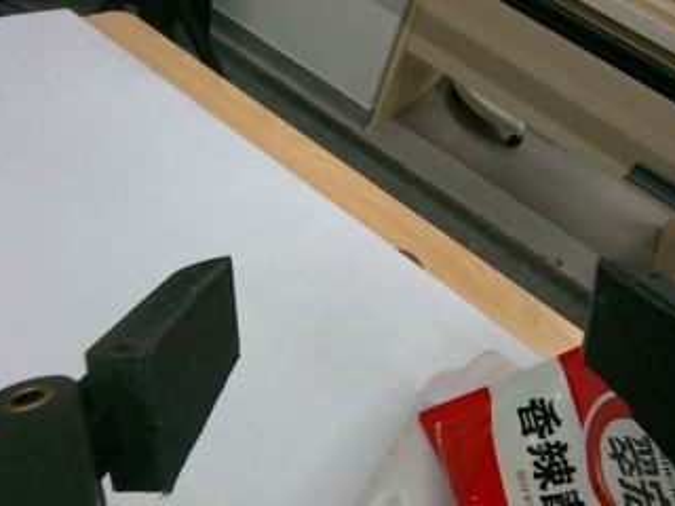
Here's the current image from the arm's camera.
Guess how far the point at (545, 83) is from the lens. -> Roughly 48.9 inches from the viewpoint.
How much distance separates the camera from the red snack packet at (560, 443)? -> Approximately 10.7 inches.
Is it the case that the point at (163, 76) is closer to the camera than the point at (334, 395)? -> No.
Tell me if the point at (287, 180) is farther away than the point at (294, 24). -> No.
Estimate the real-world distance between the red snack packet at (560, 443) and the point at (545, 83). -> My estimate is 48.2 inches.
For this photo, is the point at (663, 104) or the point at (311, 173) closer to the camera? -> It looks like the point at (311, 173) is nearer.
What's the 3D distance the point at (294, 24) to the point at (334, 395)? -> Somewhere around 60.2 inches.
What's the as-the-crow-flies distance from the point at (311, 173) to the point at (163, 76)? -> Best guess: 9.1 inches.
